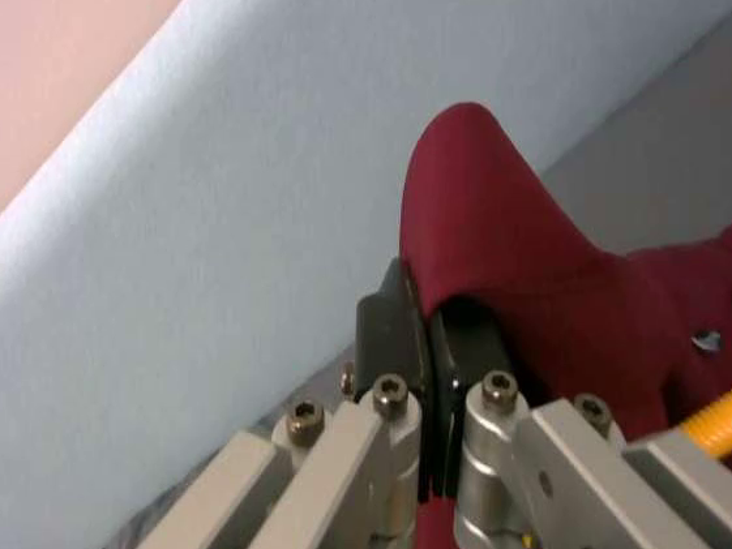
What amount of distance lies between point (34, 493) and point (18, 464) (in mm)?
57

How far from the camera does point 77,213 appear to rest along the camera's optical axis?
1.584 ft

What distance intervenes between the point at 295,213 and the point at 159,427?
1.129 ft

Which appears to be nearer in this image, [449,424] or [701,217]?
[449,424]

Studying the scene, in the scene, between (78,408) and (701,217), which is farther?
(78,408)

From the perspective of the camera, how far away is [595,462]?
69 millimetres

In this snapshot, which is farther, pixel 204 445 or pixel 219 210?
pixel 204 445

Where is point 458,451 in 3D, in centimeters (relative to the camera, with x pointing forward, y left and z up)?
(10.1, -2.2, -3.2)

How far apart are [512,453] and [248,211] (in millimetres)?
474

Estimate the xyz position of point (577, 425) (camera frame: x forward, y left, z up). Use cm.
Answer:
(7.7, -3.9, -2.1)

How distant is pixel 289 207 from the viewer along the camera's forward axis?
0.530 m

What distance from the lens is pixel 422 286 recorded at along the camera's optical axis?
13.0 centimetres

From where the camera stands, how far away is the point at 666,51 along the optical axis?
21.19 inches

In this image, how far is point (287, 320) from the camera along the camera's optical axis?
60.8 centimetres

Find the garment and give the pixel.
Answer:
[506,274]

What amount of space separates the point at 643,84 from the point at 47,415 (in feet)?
2.870

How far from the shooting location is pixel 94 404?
60.5cm

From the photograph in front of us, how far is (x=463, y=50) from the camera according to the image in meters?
0.486
